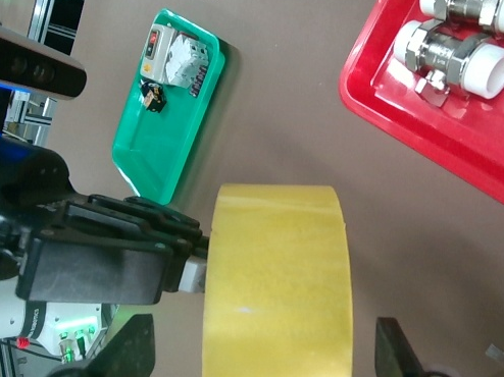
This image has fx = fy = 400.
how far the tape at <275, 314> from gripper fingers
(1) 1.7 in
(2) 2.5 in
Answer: (1) 1.7 in
